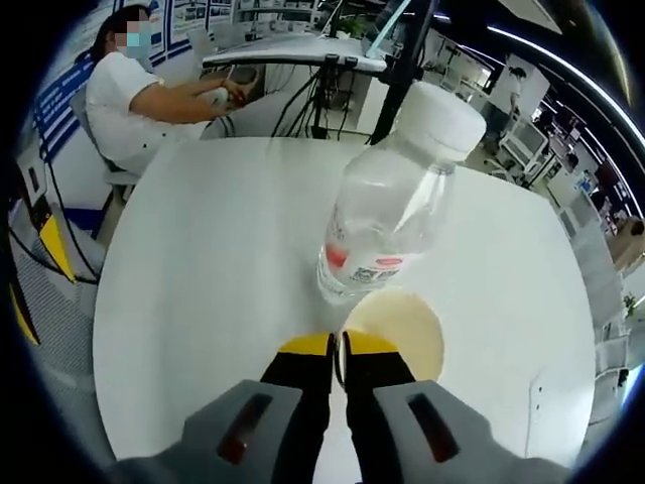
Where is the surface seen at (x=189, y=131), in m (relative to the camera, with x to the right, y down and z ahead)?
(-0.387, -0.285, 0.433)

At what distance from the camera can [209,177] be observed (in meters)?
0.240

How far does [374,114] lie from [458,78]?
3.170 metres

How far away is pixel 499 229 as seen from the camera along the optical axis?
0.303 metres

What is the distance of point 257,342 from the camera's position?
156 millimetres

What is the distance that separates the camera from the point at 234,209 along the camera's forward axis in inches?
8.73

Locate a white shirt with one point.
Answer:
[116,89]

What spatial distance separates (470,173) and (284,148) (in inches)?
15.01

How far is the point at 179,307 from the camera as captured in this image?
0.153 m

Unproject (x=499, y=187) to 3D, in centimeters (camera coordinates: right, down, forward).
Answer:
(41.2, -12.1, 39.6)

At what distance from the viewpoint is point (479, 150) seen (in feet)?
7.869

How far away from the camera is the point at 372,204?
88mm

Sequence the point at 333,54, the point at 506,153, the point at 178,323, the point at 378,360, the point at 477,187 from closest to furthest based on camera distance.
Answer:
the point at 378,360 < the point at 178,323 < the point at 333,54 < the point at 477,187 < the point at 506,153

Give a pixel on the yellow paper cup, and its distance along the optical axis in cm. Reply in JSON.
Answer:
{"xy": [396, 331], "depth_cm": 11.4}

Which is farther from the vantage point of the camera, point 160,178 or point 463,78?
point 463,78

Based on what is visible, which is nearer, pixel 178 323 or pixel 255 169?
pixel 178 323

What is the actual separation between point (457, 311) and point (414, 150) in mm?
211

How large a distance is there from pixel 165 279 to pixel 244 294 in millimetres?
89

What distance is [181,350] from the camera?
133 millimetres
